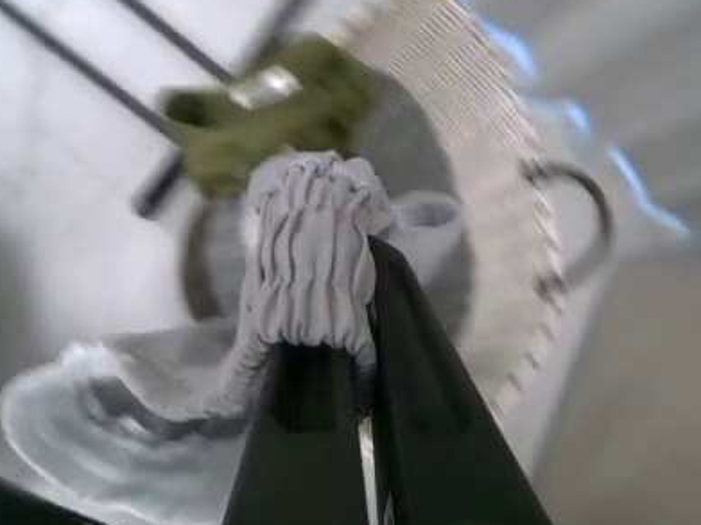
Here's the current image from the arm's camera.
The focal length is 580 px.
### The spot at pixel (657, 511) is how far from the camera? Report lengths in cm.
96.2

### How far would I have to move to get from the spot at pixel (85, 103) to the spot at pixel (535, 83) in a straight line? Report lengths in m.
0.915

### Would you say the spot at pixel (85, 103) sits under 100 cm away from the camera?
Yes

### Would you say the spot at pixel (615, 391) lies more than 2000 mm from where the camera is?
No

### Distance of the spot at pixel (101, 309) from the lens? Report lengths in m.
0.839

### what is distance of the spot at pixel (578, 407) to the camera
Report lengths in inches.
47.2

